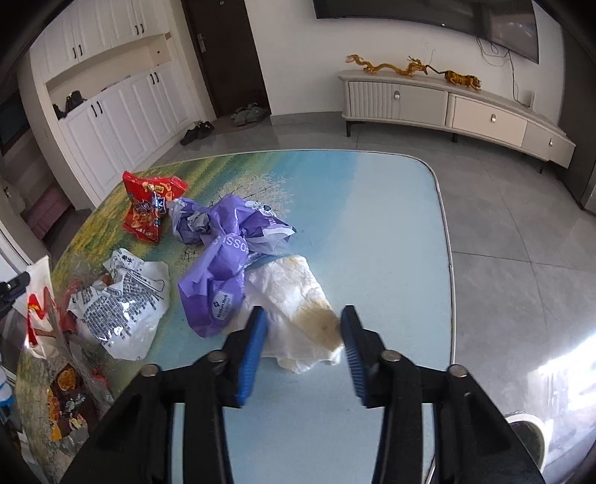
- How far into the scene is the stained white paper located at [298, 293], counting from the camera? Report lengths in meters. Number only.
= 0.125
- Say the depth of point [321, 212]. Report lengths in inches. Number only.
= 7.3
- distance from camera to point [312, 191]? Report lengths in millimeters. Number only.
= 206
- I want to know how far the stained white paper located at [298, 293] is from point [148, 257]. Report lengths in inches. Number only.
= 6.6
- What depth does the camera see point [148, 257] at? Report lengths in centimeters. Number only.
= 19.1
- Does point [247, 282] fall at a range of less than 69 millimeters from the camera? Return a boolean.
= false
